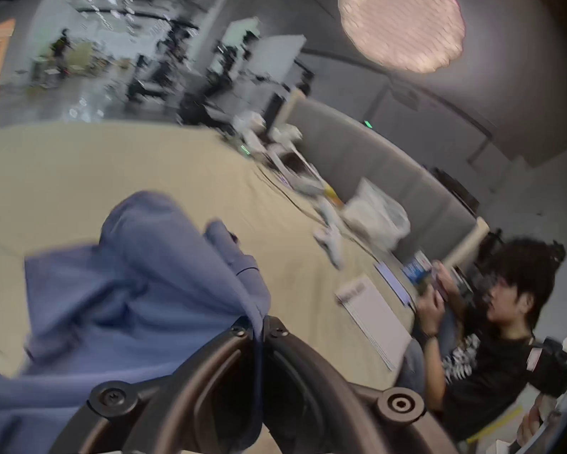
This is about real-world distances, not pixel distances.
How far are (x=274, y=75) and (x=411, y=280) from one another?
2820mm

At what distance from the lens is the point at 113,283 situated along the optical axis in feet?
0.486

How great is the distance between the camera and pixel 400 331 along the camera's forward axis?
0.405 metres

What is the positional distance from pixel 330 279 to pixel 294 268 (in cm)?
9.3

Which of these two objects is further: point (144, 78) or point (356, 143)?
point (144, 78)

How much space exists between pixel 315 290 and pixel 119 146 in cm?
64.0

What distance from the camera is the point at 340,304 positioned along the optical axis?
0.379 meters

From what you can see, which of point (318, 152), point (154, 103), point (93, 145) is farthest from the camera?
point (154, 103)

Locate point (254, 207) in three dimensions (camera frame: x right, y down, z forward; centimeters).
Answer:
(-7.3, -4.9, 50.2)

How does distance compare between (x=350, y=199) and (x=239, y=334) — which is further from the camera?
(x=350, y=199)

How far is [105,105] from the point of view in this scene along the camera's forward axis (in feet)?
6.005

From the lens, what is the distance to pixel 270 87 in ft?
7.675

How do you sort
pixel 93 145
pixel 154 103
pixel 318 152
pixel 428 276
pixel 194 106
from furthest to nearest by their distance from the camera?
1. pixel 154 103
2. pixel 194 106
3. pixel 318 152
4. pixel 428 276
5. pixel 93 145

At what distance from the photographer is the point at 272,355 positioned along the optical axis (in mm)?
76

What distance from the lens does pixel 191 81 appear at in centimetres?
291.5

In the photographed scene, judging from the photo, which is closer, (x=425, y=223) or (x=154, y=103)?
(x=425, y=223)

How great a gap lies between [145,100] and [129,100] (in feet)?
1.879

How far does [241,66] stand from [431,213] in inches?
96.24

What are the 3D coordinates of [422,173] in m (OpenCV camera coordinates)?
(0.560, -0.216, 0.679)

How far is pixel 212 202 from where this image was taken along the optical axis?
430 mm

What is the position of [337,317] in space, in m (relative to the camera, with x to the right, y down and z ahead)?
(0.106, 0.169, 0.350)

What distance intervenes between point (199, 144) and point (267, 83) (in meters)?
2.389

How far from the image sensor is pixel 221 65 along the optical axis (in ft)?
6.571
